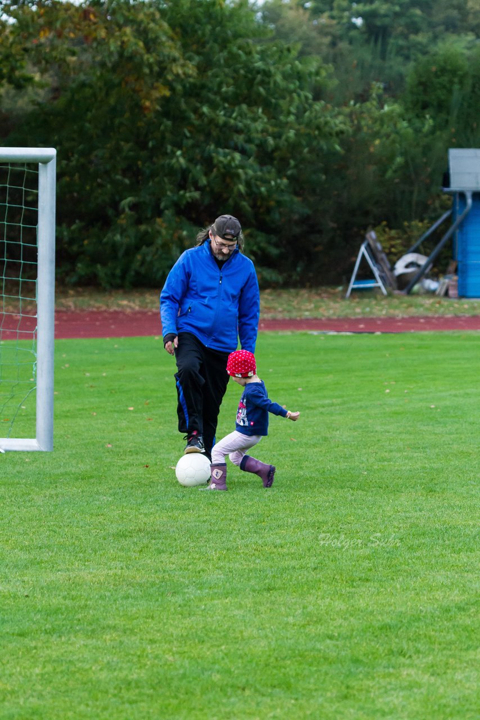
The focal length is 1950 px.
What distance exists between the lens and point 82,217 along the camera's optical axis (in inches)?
2331

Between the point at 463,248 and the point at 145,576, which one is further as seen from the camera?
the point at 463,248

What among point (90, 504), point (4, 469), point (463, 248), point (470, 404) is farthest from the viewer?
point (463, 248)

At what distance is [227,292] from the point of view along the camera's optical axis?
1357 cm

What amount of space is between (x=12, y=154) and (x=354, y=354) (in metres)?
15.9

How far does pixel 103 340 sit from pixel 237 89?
21.2 meters

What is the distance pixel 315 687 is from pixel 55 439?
10606mm

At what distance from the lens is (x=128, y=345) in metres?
34.9

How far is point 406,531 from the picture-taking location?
10.6 metres

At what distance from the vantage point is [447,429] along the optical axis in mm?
17609

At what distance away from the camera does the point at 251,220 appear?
58.4m

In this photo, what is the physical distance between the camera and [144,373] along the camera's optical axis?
26562mm

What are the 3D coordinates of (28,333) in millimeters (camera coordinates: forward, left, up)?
(39906, 4334, 535)

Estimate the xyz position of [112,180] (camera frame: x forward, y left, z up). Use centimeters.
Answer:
(5700, 374, 524)

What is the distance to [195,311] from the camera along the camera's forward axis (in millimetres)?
13547

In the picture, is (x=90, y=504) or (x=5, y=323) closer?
(x=90, y=504)

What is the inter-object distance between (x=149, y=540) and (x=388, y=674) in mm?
3734

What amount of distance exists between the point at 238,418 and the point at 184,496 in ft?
2.36

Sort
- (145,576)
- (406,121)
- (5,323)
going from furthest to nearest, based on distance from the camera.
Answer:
(406,121) → (5,323) → (145,576)

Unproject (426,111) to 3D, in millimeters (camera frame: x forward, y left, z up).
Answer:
(68812, -6599, 8782)

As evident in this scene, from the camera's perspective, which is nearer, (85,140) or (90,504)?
(90,504)

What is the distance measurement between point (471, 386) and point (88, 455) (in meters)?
8.80

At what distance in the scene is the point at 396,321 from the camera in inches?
1743
